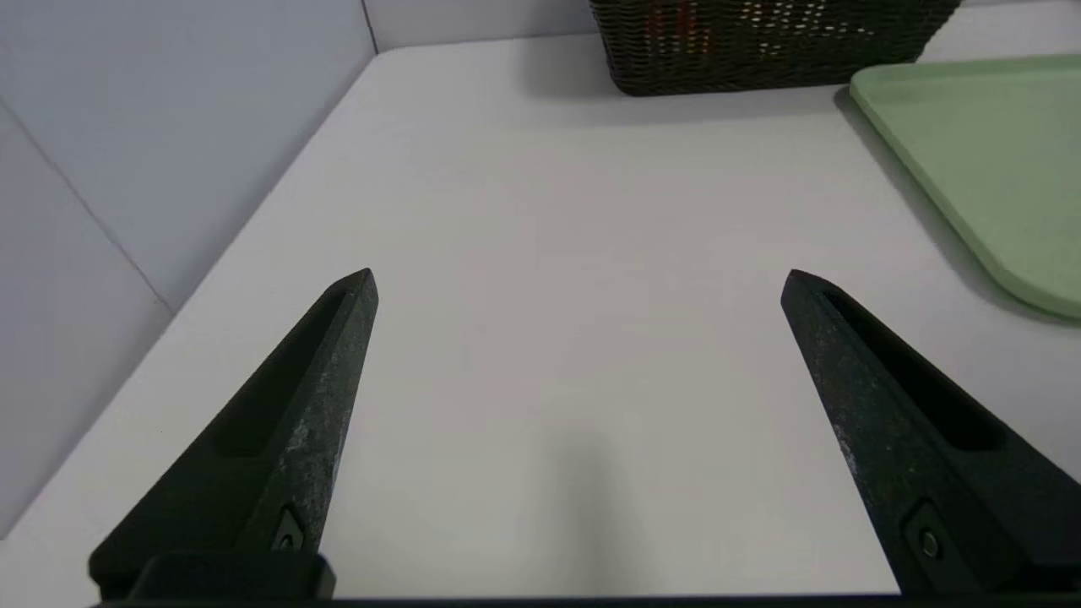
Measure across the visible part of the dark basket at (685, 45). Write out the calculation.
Physical size ≈ 23.6 cm
Edges: (605, 47), (923, 47)
Size in the image = 923 − 605 = 318 px
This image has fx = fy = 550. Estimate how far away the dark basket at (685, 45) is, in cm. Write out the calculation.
Distance from the camera = focal length × physical size ÷ size in the image = 550 × 23.6 ÷ 318 = 40.8 cm
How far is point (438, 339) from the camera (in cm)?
27.8
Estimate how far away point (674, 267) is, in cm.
29.5
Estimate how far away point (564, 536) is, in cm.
19.9
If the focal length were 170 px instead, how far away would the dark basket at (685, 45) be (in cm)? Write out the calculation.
Distance from the camera = focal length × physical size ÷ size in the image = 170 × 23.6 ÷ 318 = 12.6 cm
